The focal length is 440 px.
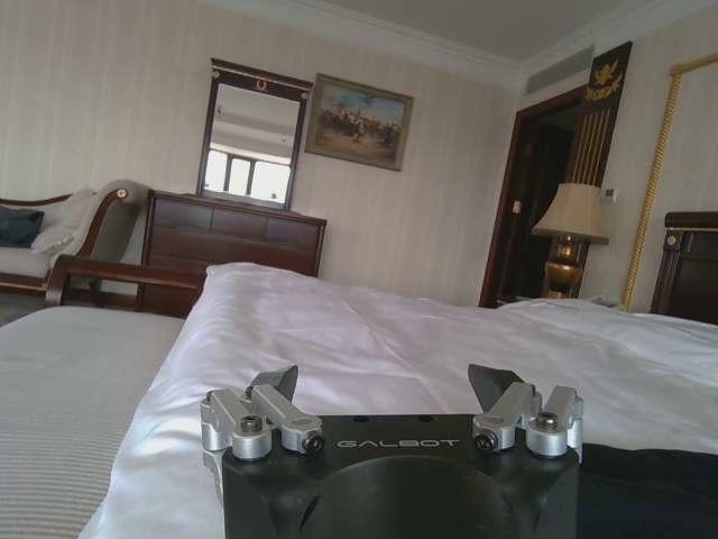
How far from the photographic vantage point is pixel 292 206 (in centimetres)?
352.3

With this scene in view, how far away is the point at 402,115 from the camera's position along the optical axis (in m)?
3.641

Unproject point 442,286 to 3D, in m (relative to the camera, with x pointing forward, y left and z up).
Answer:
(3.925, -0.720, -0.100)

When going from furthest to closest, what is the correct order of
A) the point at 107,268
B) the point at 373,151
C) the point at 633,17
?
the point at 373,151, the point at 633,17, the point at 107,268

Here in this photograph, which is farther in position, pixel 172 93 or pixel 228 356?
pixel 172 93

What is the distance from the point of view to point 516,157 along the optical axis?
379.7cm

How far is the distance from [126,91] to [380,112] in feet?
6.231

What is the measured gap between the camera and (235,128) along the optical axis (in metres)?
3.306

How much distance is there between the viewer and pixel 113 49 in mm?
3089

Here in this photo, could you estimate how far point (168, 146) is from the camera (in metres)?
3.255

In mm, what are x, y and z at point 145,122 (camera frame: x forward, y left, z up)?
(3196, 1572, 1111)

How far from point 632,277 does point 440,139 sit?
6.354ft

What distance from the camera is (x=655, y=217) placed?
2379 millimetres

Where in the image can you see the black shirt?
(650,489)

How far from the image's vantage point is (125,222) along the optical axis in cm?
291.2

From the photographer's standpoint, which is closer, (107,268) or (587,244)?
(107,268)

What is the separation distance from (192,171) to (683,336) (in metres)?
3.161

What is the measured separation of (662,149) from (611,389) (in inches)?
86.63
